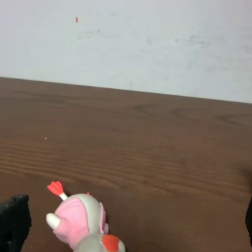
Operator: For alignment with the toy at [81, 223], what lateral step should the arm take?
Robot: Left 0.051 metres
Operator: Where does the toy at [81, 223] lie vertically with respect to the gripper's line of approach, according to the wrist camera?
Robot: Down 0.109 metres
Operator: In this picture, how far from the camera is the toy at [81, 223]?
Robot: About 0.220 metres
